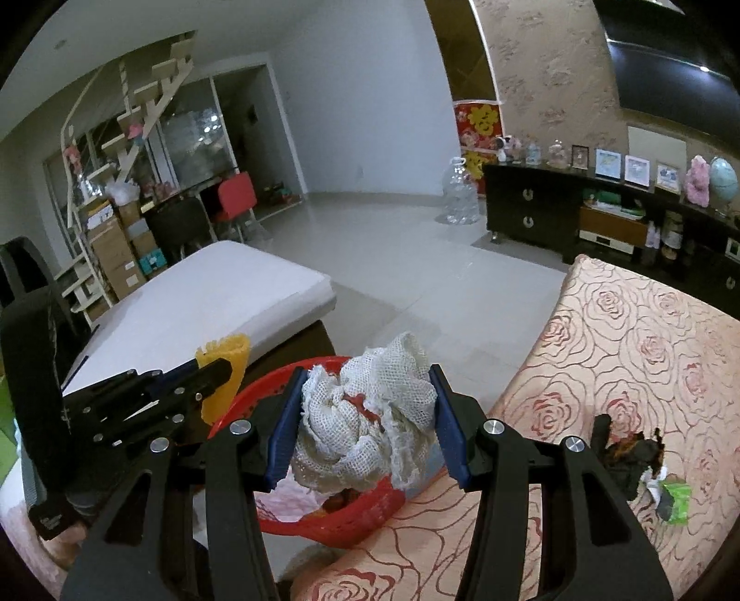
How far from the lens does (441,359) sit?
2.903 feet

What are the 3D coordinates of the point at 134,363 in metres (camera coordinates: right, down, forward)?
(-0.490, 0.124, 0.444)

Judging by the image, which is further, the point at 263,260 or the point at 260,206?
the point at 260,206

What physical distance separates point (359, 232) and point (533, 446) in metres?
2.026

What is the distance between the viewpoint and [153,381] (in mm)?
148

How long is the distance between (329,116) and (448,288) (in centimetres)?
234.6

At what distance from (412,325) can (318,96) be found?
2.695 m

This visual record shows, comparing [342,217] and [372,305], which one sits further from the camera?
[342,217]

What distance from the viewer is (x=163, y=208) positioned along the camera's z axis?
179.0cm

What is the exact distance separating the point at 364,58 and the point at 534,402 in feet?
8.580

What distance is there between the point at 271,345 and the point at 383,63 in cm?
228.6

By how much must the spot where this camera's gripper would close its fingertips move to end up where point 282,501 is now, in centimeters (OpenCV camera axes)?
(-8.7, 16.2, 9.9)

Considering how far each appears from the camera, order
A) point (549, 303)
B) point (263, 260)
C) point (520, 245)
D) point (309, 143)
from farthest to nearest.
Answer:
point (309, 143) > point (520, 245) > point (549, 303) > point (263, 260)

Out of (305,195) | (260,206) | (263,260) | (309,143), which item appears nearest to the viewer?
(263,260)

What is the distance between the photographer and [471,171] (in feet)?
5.570

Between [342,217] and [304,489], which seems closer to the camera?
[304,489]

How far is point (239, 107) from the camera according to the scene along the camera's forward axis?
353.1 centimetres

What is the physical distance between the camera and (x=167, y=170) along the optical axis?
93.79 inches

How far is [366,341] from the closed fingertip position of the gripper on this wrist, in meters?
0.914

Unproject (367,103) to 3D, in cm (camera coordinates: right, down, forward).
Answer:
(-0.1, -174.5, 203.1)

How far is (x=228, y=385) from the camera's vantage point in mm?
189

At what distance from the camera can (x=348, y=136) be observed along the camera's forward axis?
8.010ft

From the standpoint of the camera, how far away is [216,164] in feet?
9.219

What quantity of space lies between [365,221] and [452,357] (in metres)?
1.574

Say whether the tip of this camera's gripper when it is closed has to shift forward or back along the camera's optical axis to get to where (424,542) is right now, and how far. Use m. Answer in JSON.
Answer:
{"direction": "forward", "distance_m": 0.049}

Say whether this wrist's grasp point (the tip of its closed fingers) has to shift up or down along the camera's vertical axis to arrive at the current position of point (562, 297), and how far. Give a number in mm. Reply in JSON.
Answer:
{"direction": "up", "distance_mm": 48}

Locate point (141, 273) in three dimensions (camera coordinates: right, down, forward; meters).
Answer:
(-1.800, -0.245, 1.738)
